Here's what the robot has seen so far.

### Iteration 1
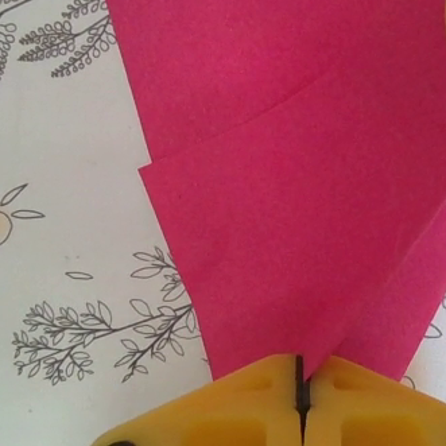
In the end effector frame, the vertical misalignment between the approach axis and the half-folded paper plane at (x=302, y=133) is 3.5cm up.

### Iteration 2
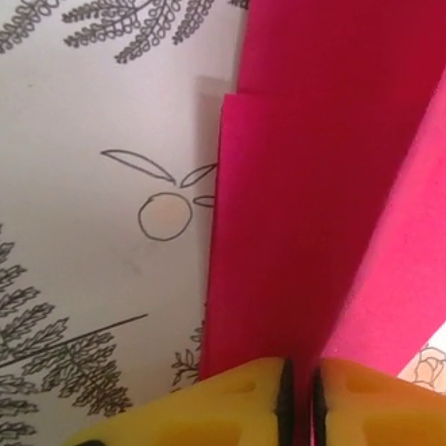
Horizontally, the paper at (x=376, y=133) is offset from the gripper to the right.

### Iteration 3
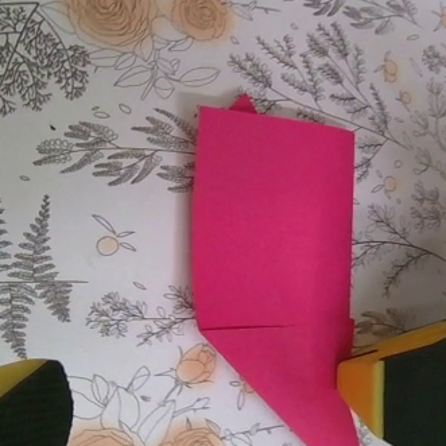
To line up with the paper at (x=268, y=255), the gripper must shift left.

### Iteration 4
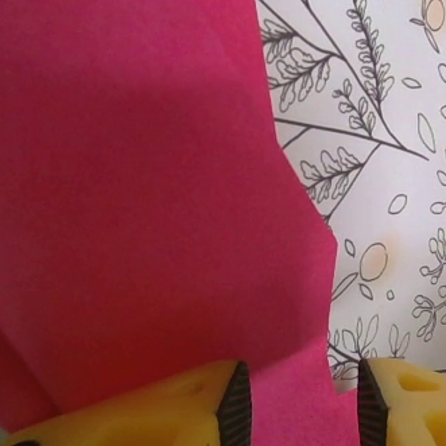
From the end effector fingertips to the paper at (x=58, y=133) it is 5.9cm.
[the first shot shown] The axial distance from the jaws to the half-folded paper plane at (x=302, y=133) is 3.2cm.
